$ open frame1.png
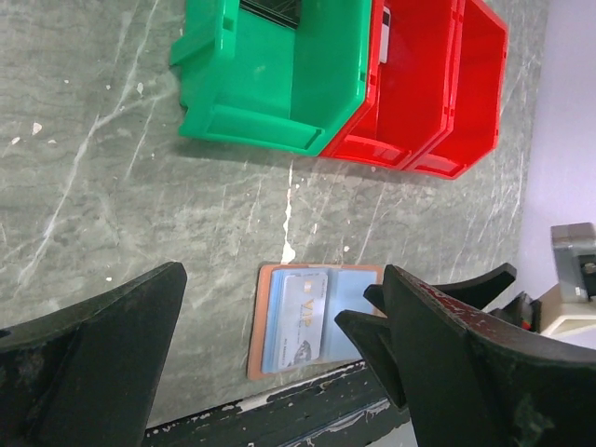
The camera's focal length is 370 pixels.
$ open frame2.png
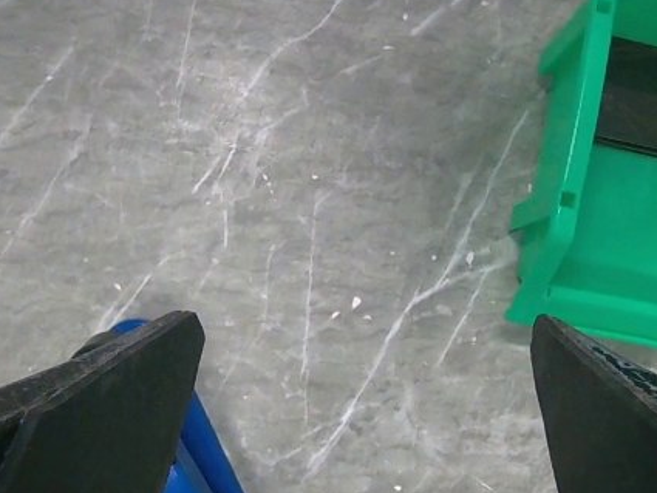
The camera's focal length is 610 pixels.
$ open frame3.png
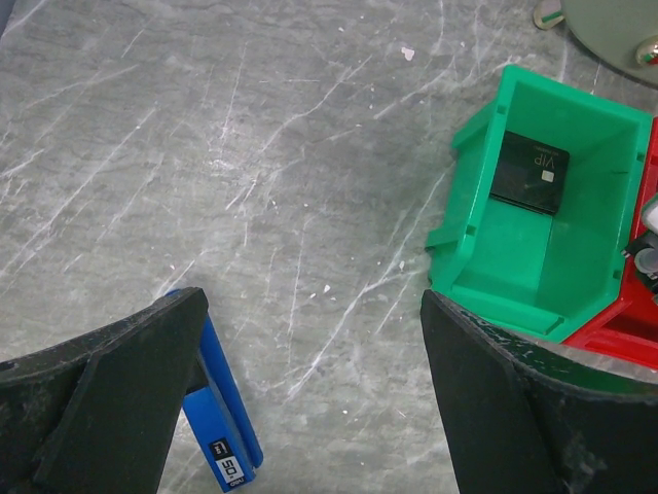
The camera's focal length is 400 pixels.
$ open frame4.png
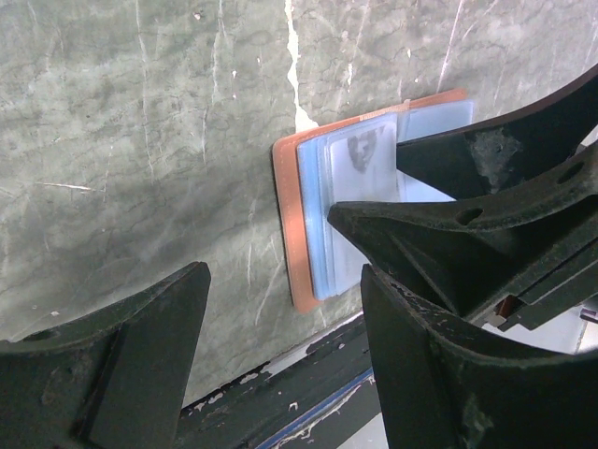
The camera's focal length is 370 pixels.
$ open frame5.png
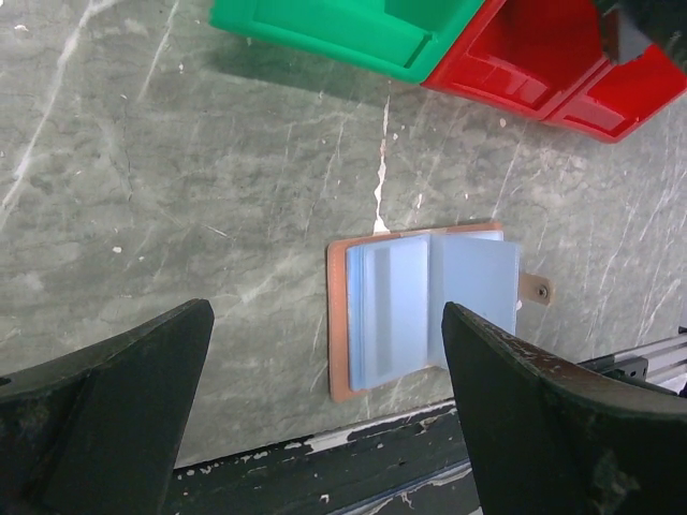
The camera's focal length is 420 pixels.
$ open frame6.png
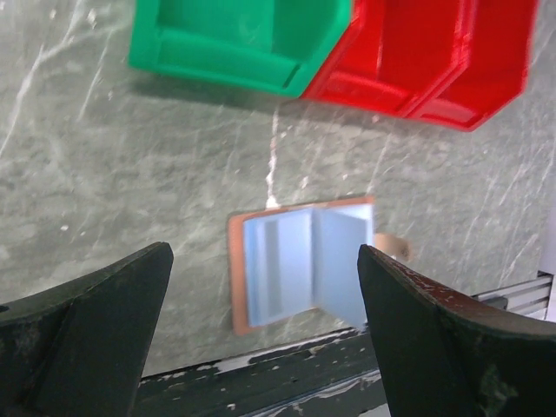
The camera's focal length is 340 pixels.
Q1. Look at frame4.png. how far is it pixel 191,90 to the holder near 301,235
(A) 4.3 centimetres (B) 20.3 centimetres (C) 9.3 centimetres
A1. (C)

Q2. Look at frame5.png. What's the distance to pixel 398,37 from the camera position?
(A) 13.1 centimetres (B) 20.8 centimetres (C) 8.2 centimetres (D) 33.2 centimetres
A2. (B)

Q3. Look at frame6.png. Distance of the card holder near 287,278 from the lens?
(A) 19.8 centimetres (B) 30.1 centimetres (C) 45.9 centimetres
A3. (B)

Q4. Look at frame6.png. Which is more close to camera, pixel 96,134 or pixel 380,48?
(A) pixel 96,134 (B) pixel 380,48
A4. (A)

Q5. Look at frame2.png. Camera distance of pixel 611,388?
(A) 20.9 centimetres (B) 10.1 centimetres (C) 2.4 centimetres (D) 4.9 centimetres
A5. (B)

